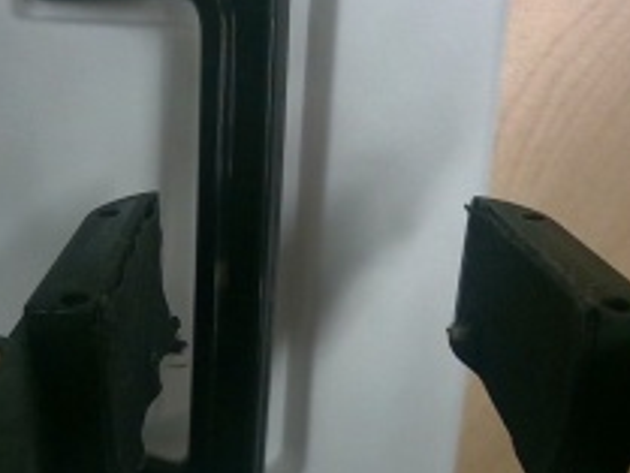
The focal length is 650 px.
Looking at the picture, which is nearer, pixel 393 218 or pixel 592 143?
pixel 393 218

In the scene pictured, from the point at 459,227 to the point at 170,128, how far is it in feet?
0.204

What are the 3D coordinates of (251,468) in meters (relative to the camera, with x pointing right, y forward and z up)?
(-0.011, 0.117, -0.041)

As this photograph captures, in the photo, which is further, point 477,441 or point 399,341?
point 477,441

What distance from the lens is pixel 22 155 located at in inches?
4.82

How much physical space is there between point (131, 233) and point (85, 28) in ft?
0.168

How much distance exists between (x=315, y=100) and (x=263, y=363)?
0.051 m

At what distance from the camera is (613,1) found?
0.153 meters

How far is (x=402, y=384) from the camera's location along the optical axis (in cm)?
14.7

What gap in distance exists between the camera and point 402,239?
13.7 cm

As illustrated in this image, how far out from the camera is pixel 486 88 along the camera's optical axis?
0.430 ft

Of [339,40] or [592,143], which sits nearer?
[339,40]

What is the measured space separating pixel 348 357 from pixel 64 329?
0.271ft

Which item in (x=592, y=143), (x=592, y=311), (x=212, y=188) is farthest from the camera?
(x=592, y=143)

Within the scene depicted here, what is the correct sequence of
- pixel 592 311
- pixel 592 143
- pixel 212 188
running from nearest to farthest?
pixel 592 311, pixel 212 188, pixel 592 143

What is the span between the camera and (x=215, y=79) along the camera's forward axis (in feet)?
0.345

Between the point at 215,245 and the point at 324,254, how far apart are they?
3.2 centimetres

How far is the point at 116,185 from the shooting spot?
12.4 centimetres

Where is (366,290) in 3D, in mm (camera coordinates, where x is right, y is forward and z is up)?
(10, 139, -11)

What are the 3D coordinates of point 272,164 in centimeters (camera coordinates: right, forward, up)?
(-0.7, 10.7, 1.2)

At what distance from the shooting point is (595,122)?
6.28 inches

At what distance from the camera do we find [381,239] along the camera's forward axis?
13.6 centimetres

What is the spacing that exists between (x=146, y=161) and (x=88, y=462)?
0.217 feet
